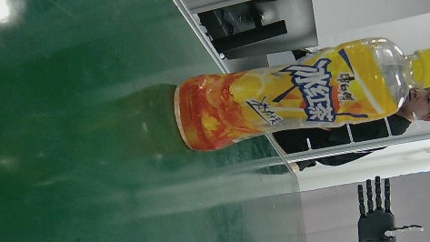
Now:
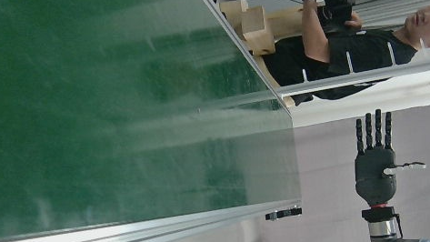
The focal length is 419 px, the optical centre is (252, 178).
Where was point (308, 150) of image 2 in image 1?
[314, 213]
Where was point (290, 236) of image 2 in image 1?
out of view
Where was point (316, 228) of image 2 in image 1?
out of view
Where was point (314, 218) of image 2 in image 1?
out of view
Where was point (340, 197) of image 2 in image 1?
out of view
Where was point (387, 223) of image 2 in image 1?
out of view
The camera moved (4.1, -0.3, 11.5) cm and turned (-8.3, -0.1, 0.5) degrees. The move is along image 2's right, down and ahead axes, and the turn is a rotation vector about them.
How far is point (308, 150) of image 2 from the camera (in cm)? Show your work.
In image 1: (314, 213)
Lens distortion: small
Corrected for the turn = (314, 213) rotated by (8.3, 0.1, -0.5) degrees = (315, 152)
Parallax in x = 315 − 308 = 7 px, too small to triangulate
Depth ≈ 155.0 cm
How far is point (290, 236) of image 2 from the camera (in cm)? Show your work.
In image 1: out of view, so can't triangulate
Depth ≈ 156.1 cm
